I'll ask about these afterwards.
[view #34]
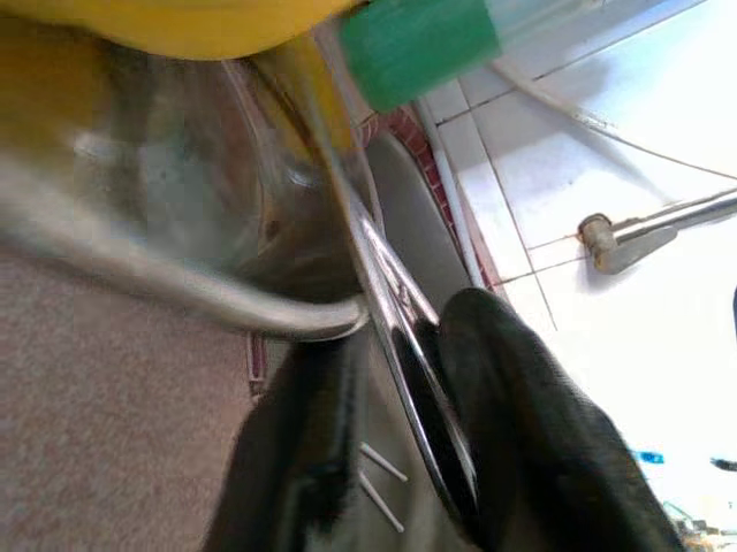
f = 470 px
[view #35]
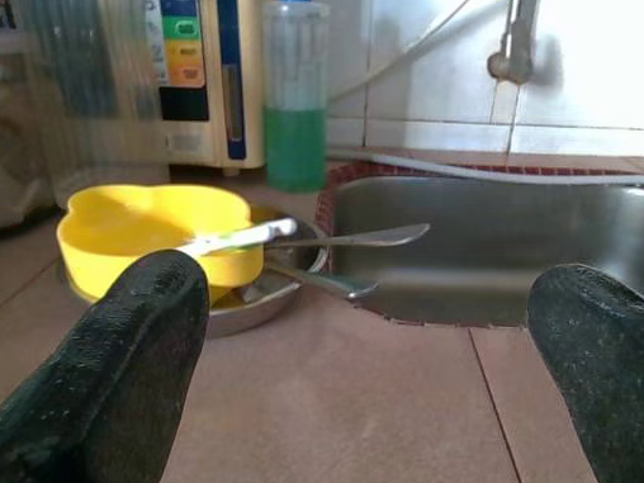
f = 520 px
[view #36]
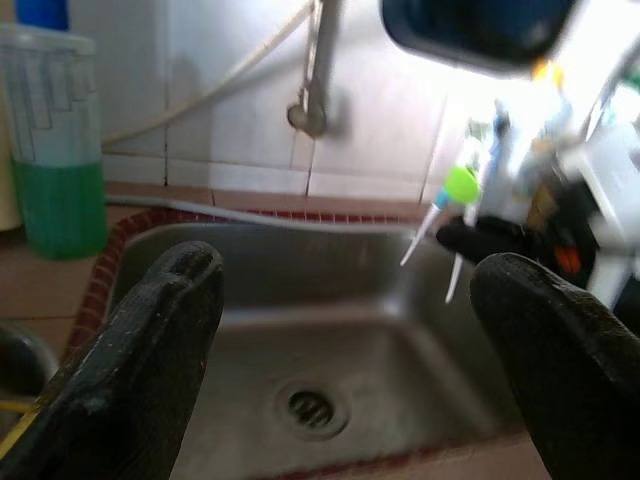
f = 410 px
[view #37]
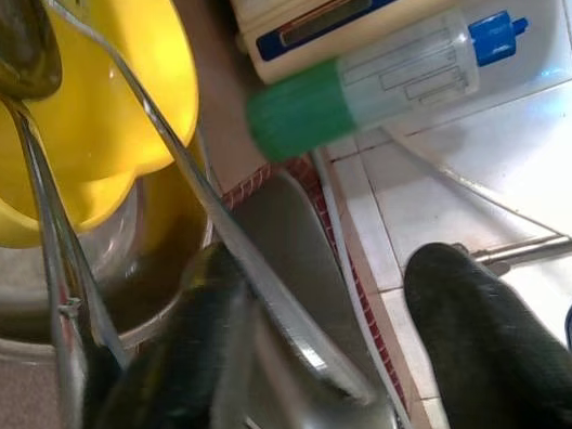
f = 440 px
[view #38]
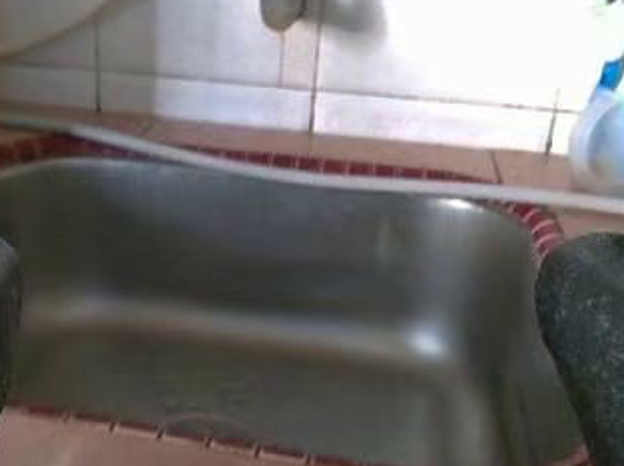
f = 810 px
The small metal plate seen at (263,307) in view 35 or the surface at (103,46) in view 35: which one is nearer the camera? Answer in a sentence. The small metal plate seen at (263,307) in view 35 is closer to the camera.
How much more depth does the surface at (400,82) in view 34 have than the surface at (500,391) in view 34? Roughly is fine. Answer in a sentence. The gap is 20 cm.
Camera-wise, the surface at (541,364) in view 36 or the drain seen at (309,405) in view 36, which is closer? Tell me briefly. The surface at (541,364) in view 36, it seems.
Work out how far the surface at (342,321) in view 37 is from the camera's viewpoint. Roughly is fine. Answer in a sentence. It's about 50 cm away.
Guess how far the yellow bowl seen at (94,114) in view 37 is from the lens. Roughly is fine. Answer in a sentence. The camera is 16 cm from the yellow bowl seen at (94,114) in view 37.
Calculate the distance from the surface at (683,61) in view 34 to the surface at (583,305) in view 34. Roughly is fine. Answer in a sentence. It comes to 25 cm.
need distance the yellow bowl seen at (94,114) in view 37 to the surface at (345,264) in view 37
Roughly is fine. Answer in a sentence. It comes to 35 cm.
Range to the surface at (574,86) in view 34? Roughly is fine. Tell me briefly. About 41 cm.
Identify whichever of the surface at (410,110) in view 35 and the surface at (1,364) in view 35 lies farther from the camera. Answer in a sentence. The surface at (410,110) in view 35 is farther.
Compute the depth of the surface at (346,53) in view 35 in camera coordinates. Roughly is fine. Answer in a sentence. I'd estimate 62 cm.
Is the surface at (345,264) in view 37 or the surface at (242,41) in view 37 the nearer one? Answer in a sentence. The surface at (242,41) in view 37 is closest.
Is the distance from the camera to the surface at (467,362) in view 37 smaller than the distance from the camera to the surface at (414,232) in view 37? yes
